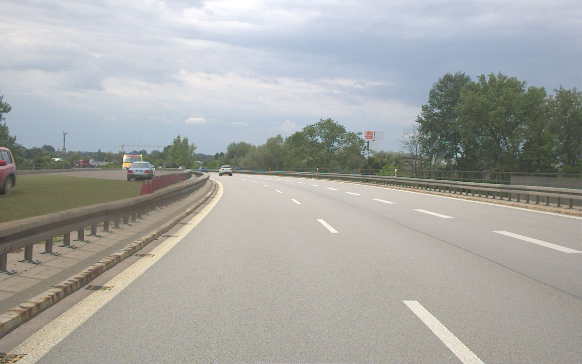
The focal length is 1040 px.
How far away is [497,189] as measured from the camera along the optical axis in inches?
1815

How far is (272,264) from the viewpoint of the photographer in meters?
15.6

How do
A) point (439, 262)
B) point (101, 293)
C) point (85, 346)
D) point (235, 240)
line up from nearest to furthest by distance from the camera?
point (85, 346)
point (101, 293)
point (439, 262)
point (235, 240)

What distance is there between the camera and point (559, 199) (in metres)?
36.6

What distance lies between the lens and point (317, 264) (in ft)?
51.2

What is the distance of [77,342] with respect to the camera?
876 centimetres

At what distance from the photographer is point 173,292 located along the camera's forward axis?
12.2m

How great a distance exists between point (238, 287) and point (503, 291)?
3180mm

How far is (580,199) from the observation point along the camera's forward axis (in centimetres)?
3405

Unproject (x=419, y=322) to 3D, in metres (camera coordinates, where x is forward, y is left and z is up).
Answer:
(9.87, -1.24, -1.36)

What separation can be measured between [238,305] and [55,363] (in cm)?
353

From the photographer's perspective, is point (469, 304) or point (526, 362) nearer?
point (526, 362)

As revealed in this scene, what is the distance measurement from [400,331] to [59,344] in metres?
3.04

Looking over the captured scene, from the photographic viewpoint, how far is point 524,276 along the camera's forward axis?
14.1 m

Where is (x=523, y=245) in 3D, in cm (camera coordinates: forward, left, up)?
(1914, -432, -122)

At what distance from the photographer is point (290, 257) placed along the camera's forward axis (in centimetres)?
1693

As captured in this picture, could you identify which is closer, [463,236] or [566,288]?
[566,288]

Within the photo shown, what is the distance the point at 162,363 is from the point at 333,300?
12.9ft

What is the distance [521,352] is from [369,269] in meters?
6.53

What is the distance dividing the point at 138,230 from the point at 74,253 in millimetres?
5647

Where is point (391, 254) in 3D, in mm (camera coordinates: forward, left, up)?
(17130, -1687, -1251)

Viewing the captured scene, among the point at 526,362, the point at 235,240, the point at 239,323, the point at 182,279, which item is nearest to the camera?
the point at 526,362
